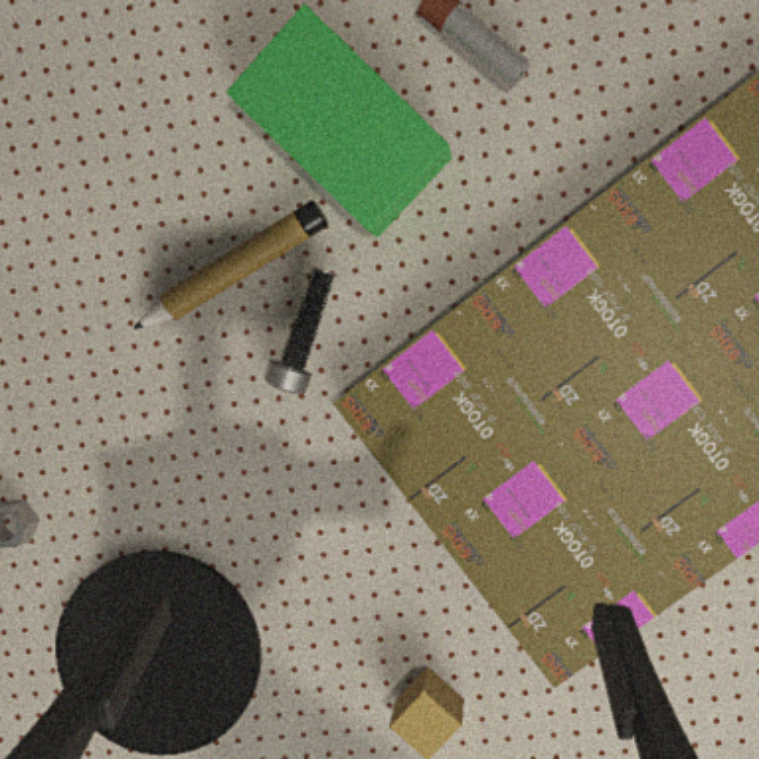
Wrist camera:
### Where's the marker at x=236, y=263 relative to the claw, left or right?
left

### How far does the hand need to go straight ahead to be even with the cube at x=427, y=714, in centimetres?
12.8 centimetres more.

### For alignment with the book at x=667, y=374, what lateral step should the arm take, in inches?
About 4.0 inches right.

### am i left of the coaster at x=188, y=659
no

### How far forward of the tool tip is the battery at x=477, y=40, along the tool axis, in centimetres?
Approximately 22.7 centimetres.

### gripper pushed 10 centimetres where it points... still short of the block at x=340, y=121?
yes

